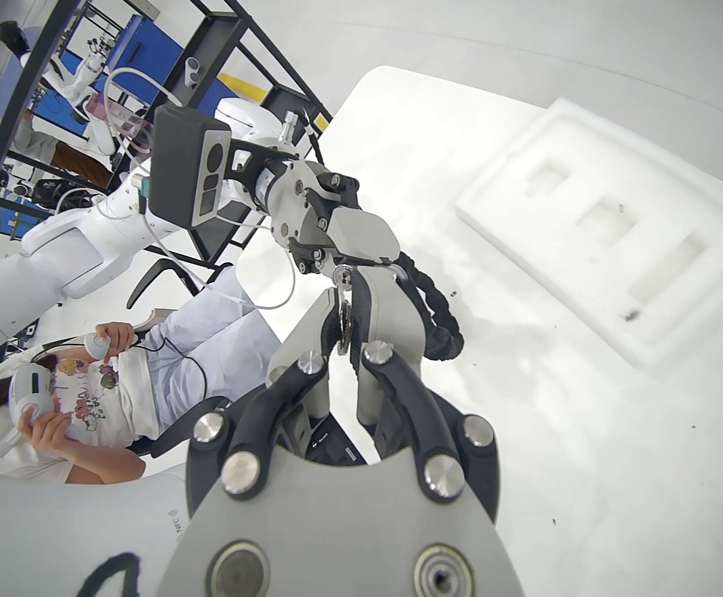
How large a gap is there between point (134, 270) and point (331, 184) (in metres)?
2.925

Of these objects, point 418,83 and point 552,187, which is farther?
point 418,83

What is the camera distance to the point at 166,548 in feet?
0.913

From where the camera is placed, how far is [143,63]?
4.155ft

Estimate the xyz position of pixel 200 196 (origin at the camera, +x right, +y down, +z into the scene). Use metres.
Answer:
(-0.096, -0.057, 0.173)

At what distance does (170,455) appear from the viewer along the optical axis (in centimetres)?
69.5

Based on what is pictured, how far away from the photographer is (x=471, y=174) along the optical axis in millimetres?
431

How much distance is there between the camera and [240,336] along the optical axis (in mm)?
713

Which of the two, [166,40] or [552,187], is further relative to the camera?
[166,40]

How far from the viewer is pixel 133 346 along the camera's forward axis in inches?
29.08

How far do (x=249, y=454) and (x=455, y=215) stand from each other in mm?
448

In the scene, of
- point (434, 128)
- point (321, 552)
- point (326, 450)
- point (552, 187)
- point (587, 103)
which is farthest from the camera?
point (587, 103)

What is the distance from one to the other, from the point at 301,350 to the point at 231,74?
291.9 centimetres

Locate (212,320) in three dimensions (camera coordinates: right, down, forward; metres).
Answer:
(-0.396, 0.102, 0.778)

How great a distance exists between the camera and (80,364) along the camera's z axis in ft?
2.145

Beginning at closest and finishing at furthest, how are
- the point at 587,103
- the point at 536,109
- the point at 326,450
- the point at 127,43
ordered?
the point at 536,109, the point at 326,450, the point at 587,103, the point at 127,43

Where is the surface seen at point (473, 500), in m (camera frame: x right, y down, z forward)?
(0.026, 0.045, 0.053)

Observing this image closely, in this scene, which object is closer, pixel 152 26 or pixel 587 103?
pixel 587 103

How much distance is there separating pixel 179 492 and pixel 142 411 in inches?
17.67

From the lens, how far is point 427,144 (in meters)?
0.482

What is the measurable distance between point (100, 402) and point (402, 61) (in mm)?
1892

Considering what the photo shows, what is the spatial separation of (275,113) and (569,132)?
1104mm

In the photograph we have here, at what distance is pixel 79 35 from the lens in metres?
2.438
